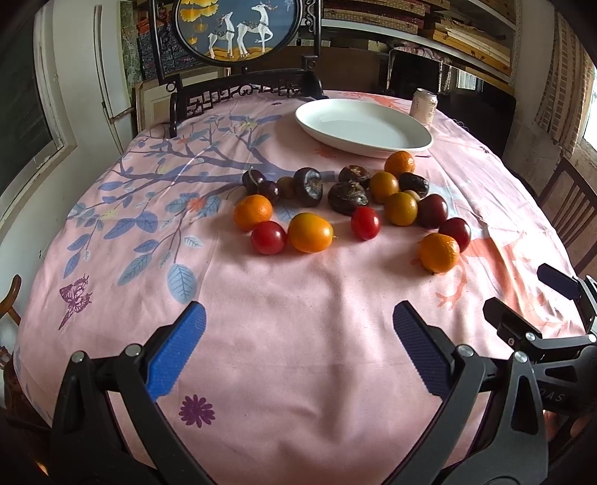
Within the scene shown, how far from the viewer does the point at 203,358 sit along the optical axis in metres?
0.14

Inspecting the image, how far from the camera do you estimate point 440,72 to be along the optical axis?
5.533 feet

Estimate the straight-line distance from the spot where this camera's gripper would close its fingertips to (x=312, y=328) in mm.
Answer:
46

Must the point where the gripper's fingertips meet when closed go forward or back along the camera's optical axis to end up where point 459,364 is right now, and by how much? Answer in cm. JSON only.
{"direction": "back", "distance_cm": 7.3}

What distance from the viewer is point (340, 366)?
0.463 feet

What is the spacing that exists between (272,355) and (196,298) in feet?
0.26

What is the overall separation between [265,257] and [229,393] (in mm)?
121

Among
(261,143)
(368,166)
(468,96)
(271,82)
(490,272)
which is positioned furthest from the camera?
(468,96)

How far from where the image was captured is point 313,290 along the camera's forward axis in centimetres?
18.3

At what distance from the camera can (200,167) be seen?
12.20 inches

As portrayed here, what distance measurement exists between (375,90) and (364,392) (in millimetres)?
1326

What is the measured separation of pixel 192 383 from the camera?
0.13m

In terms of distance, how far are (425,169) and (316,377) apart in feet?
1.07

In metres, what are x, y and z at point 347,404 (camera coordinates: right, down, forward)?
(0.033, 0.112, 0.121)

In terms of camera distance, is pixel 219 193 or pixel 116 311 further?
pixel 219 193

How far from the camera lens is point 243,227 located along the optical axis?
21.1cm

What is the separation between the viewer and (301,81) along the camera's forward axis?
501mm

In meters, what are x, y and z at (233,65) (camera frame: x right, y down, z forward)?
(-0.150, -0.395, 0.407)

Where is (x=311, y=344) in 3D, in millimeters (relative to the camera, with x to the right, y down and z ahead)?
(9, 78, 153)

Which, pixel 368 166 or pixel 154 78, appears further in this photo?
pixel 154 78

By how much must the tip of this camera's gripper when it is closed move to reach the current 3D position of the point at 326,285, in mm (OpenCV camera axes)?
(23, 5, 55)

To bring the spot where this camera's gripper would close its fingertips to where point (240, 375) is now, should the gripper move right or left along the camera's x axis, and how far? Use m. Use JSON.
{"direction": "left", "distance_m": 0.040}

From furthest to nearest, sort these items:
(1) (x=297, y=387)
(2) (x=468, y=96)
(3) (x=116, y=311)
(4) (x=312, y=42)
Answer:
(2) (x=468, y=96), (4) (x=312, y=42), (3) (x=116, y=311), (1) (x=297, y=387)

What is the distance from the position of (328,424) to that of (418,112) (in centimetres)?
61.8

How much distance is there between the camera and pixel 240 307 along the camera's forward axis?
17.1 centimetres

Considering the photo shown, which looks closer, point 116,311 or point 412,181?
point 116,311

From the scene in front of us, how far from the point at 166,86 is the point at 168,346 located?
548 millimetres
